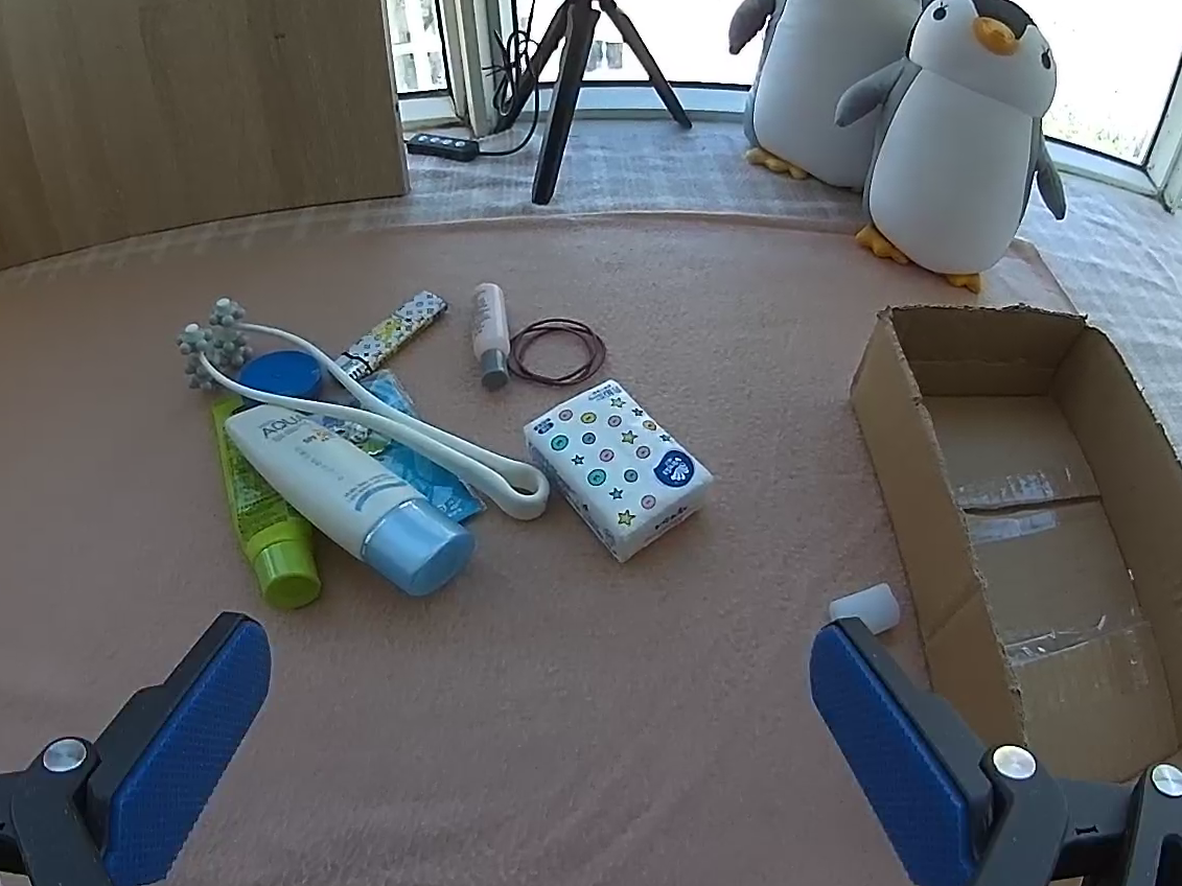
narrower than 0.6 inches, the tube at column 356, row 503? No
Tell me which of the tube at column 356, row 503 and the small bottle at column 490, row 337 sits nearer to the lens. Reply in plain English. The tube, I think.
